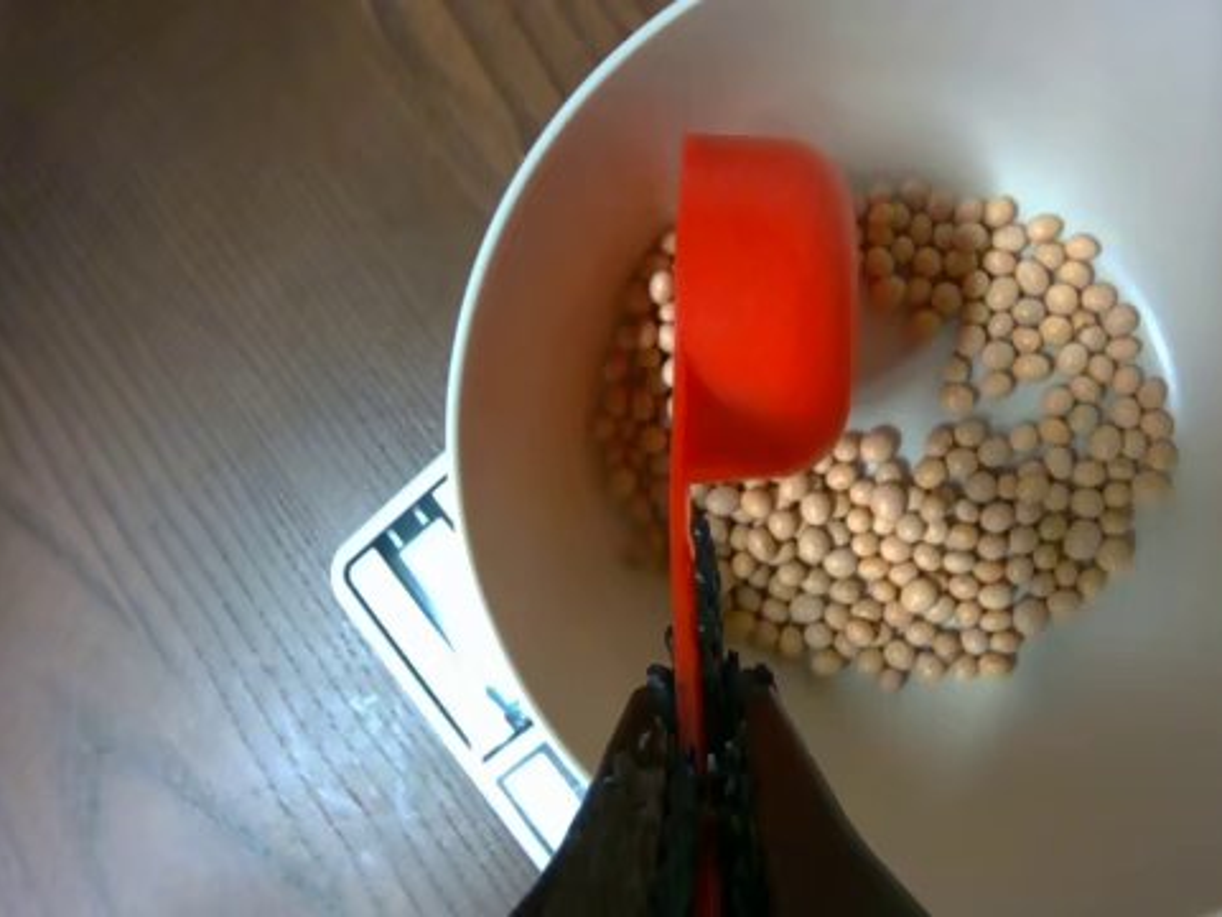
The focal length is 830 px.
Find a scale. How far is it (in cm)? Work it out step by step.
Position in the image: (400, 569)
Edges: (384, 508), (533, 860)
Size in pixels = √((533 − 384)² + (860 − 508)²) = 382 px
Physical size ≈ 10.6 cm
Depth = focal length × physical size ÷ size in pixels = 830 × 10.6 ÷ 382 = 23.0 cm
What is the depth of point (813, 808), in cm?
6.6
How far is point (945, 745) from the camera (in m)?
0.175
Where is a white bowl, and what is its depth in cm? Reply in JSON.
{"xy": [1210, 734], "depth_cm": 14.8}
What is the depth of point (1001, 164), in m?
0.175
